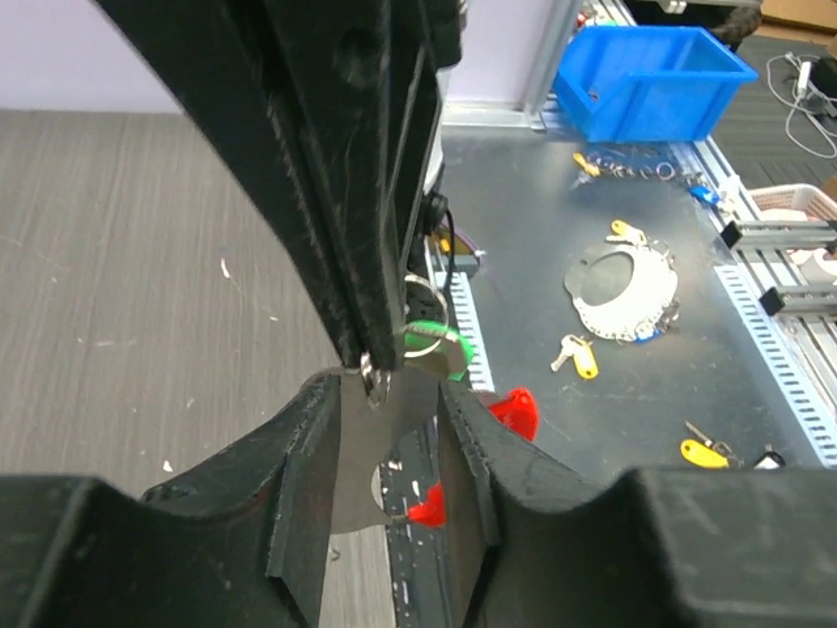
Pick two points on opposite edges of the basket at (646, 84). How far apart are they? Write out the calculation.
Actual span ~ 26.1 cm
Edge pixels: (553, 84), (740, 84)
Apparent span = 740 - 553 = 187 px
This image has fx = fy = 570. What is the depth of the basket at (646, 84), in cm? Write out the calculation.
Distance = focal length * actual span / apparent span = 570 * 26.1 / 187 = 79.6 cm
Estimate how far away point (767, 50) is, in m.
2.99
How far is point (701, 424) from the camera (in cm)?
59.7
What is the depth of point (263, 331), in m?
0.60
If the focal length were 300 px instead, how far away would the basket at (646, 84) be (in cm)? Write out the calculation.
Distance = focal length * actual span / apparent span = 300 * 26.1 / 187 = 41.9 cm
